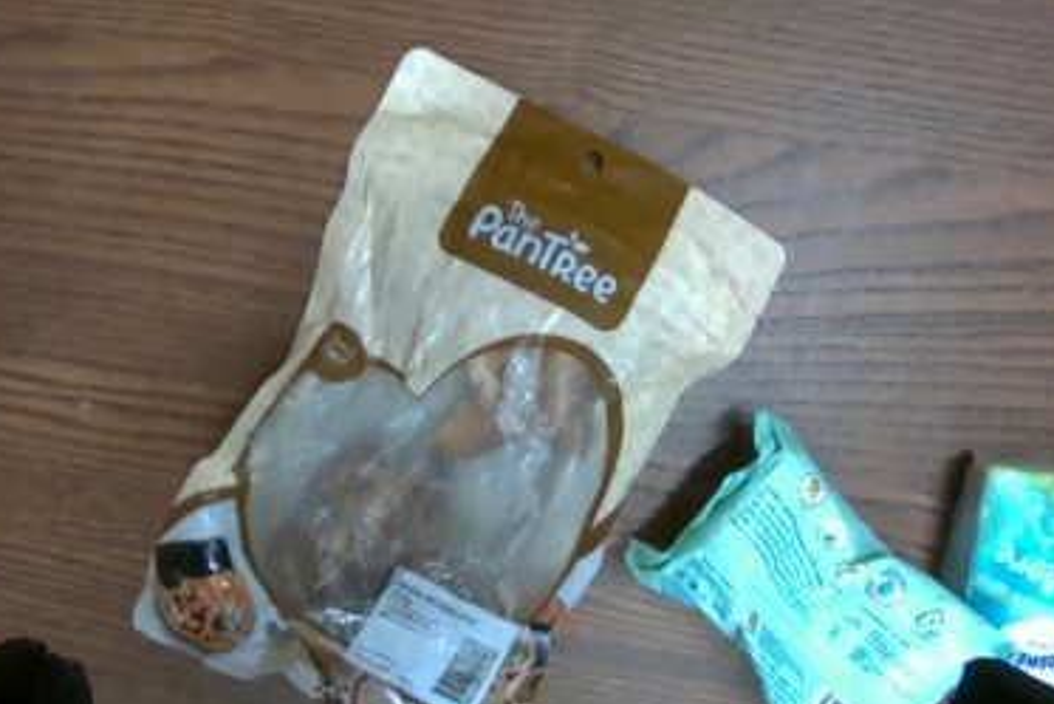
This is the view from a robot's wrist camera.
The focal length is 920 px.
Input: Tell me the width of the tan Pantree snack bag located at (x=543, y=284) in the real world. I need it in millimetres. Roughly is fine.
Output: Around 127 millimetres across.
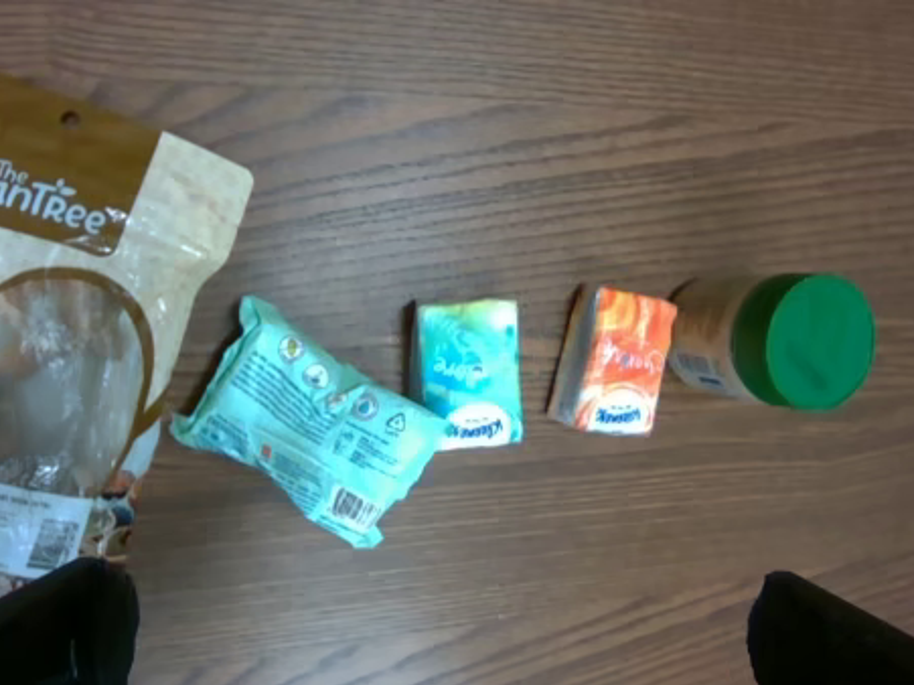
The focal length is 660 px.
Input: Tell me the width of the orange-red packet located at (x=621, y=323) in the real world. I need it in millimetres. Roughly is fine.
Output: Around 54 millimetres across.
